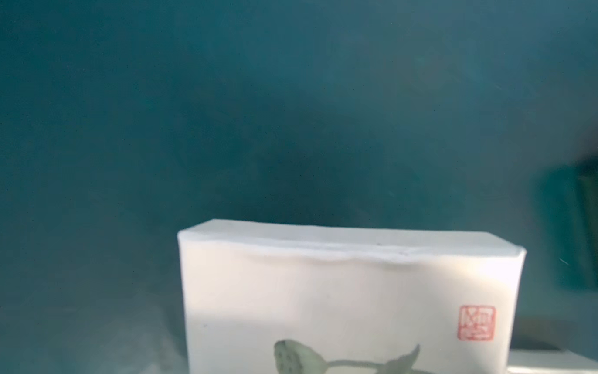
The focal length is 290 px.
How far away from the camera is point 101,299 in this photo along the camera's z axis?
0.138 m

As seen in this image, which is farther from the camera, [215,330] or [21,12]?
[21,12]

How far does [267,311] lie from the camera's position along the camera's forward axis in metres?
0.067

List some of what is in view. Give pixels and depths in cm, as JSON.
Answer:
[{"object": "white lid", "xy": [348, 328], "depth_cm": 6.4}]

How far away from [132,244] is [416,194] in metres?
0.146

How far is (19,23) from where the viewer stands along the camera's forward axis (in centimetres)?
14.8

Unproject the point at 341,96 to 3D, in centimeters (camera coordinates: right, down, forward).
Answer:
(2.4, -4.5, 16.3)

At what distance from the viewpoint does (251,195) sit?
0.151m

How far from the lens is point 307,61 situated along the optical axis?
16.3 centimetres

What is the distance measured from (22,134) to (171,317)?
0.096 meters

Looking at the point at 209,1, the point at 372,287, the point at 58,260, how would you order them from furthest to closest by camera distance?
1. the point at 209,1
2. the point at 58,260
3. the point at 372,287

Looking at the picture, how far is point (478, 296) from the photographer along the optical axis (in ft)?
0.197

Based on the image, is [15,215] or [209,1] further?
[209,1]

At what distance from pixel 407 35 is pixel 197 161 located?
133 mm

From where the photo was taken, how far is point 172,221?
146 millimetres

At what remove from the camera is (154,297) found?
141mm

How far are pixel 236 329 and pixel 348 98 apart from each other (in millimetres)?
129

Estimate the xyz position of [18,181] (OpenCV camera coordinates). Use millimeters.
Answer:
(-117, -1, 141)
